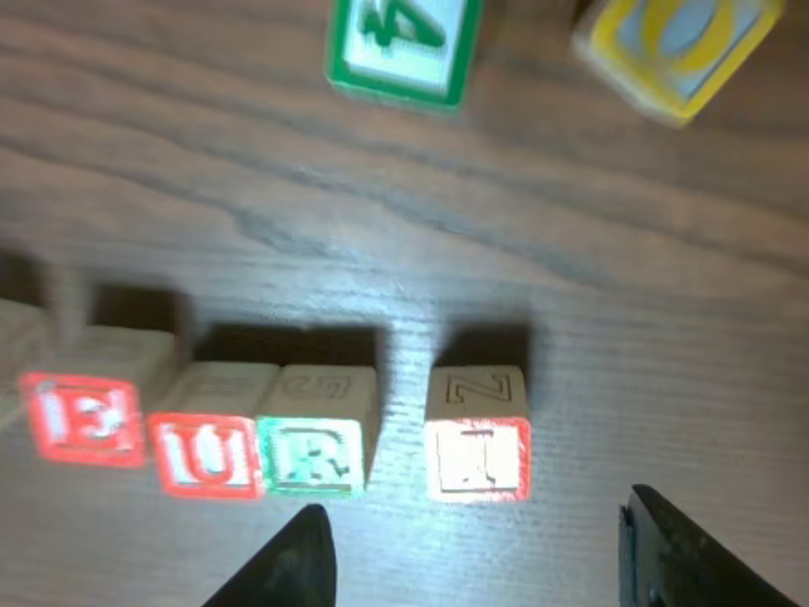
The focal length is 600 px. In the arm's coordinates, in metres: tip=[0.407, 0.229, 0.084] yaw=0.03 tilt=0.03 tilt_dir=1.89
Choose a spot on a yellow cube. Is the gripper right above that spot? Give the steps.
Yellow cube: at (670, 46)
Spot straight below the gripper: (466, 316)
Error right in the image ≈ 0.043 m
Error up in the image ≈ 0.075 m
Image right, in the arm's axes = (cos(yaw), sin(yaw)) = (cos(0.03), sin(0.03)) = (1.000, 0.030)
Image up, in the arm's axes = (-sin(yaw), cos(yaw)) = (-0.030, 1.000)
Move = error right × image right + error up × image up = 0.043 × (1.000, 0.030) + 0.075 × (-0.030, 1.000) = (0.041, 0.076) m
Goal = tip + move = (0.407, 0.229) + (0.041, 0.076) = (0.448, 0.305) m
Distance to move = √(0.041² + 0.076²) = 0.086 m
Lined up (within 0.02 m)? 0.086 ≥ 0.02, so no
